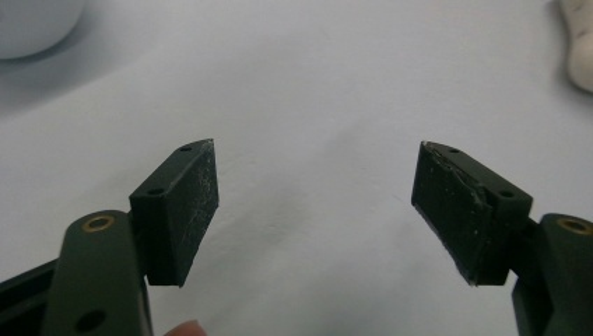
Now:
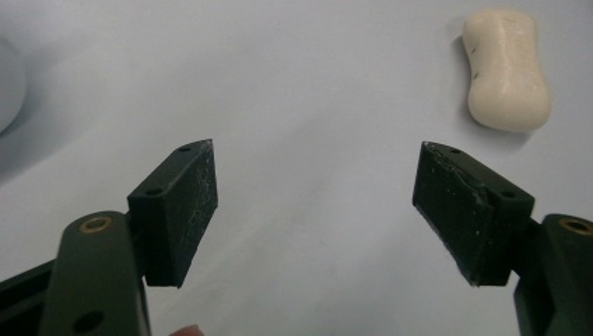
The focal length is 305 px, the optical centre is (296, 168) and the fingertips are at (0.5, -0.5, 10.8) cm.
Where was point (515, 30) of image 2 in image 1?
out of view
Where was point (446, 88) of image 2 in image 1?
[540, 51]
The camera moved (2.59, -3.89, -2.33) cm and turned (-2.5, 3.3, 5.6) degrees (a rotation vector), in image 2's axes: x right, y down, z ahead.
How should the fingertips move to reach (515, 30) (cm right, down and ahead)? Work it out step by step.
In image 1: out of view, so can't triangulate
Depth by eye ≈ 20.3 cm
Right of the camera ≈ 14.7 cm
Down from the camera ≈ -9.3 cm
From the fingertips = (right, down, depth) - fingertips = (14.7, -9.3, 20.3) - (0.5, -0.5, 10.8) = (14.2, -8.8, 9.5) cm
Is that point where the fingertips would close? no
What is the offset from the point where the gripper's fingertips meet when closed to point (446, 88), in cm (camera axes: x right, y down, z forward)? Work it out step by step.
In image 1: (540, 51)
Lens distortion: small
Without the rotation = (540, 51) rotated by (2.5, -3.3, -5.6) degrees = (504, 19)
Parallax in y = 19 - 88 = -69 px
Pixels from centre = 19 - 168 = -149 px
Depth = (focal length × move down - pixels from centre × move ahead) / parallax = (305 × (-3.89) - (-149) × (-2.33)) / (-69) = (-1186.45 - 347.17) / (-69) = -1533.62 / (-69) = 22.2 cm
Right of the camera = (x - centre x) × depth / focal length = (446 - 296) × 22.2 / 305 = 10.9 cm
Down from the camera = (y - centre y) × depth / focal length = (88 - 168) × 22.2 / 305 = -5.8 cm
From the fingertips = (right, down, depth) - fingertips = (10.9, -5.8, 22.2) - (0.5, -0.5, 10.8) = (10.4, -5.3, 11.4) cm
Is that point where the fingertips would close? no
